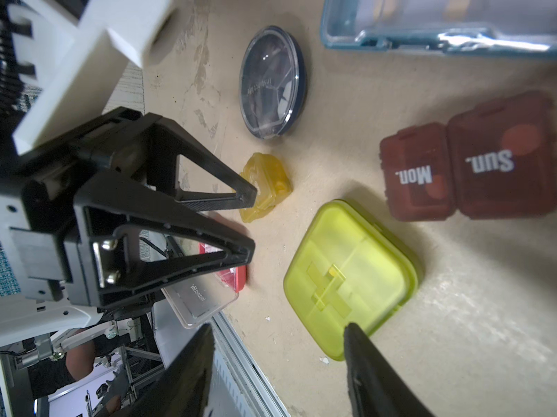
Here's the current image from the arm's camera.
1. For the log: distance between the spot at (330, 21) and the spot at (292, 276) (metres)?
About 0.160 metres.
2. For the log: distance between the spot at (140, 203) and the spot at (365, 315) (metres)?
About 0.135 metres.
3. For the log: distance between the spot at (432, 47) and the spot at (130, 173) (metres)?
About 0.160 metres.
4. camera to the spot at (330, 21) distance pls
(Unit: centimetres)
I'd say 13.0 centimetres.
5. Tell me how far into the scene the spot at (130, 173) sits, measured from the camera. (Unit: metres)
Somewhere near 0.135 metres.
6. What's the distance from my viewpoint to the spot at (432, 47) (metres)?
Around 0.098 metres.
